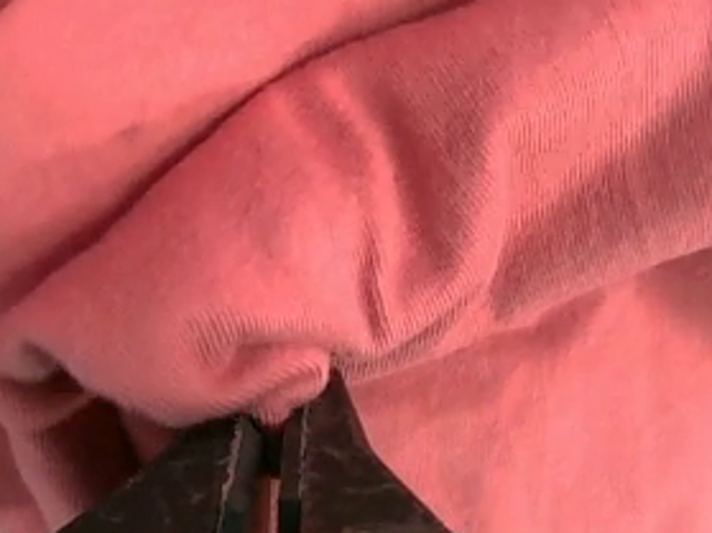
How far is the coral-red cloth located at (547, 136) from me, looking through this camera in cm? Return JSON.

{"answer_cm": 13.5}

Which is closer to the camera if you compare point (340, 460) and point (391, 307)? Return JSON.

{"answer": "point (340, 460)"}

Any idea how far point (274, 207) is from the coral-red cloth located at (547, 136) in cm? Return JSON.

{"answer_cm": 4.0}

